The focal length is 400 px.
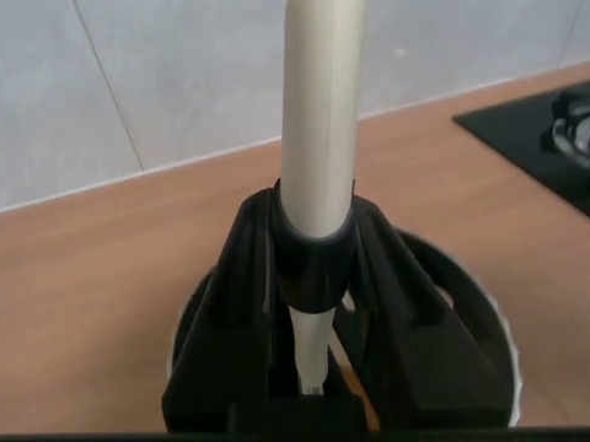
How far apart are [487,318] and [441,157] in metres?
0.486

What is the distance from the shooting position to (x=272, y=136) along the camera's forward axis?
2.206 feet

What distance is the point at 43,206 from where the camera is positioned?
1.849ft

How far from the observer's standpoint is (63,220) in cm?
53.8

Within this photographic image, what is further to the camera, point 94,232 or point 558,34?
point 558,34

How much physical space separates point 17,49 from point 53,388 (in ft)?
1.337

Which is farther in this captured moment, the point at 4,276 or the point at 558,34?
the point at 558,34

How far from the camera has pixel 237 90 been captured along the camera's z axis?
60.7cm

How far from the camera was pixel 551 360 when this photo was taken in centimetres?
36.5

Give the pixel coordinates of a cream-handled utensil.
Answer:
(321, 111)

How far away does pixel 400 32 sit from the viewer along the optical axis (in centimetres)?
64.1

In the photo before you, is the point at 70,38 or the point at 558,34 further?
the point at 558,34

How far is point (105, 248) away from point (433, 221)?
419 millimetres

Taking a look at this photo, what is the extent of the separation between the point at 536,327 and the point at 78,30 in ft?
2.045

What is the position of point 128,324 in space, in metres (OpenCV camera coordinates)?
(-0.175, 0.109, 0.408)

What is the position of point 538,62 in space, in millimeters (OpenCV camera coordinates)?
(476, -311, 783)

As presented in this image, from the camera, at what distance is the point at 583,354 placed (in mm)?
369

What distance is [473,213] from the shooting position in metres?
0.518
